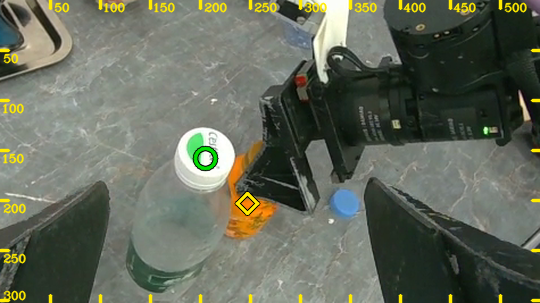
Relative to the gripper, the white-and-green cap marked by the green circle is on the left.
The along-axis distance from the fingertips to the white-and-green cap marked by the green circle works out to 6.3 centimetres.
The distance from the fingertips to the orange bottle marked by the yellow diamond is 26.1 centimetres.
